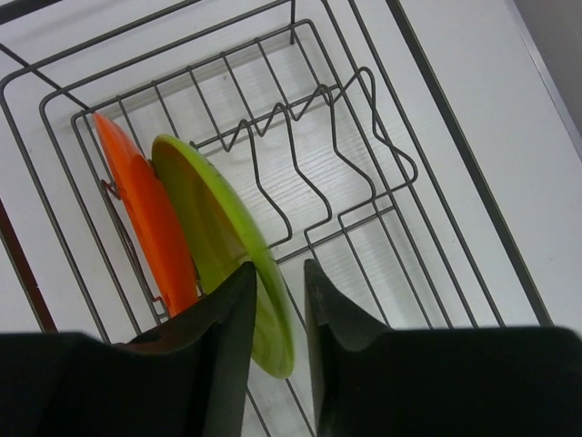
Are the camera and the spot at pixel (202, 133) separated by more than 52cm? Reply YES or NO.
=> NO
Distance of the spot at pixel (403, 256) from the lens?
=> around 30.9cm
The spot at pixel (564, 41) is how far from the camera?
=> around 33.3cm
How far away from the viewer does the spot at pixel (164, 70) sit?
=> around 30.8cm
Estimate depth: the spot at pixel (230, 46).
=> around 31.2cm
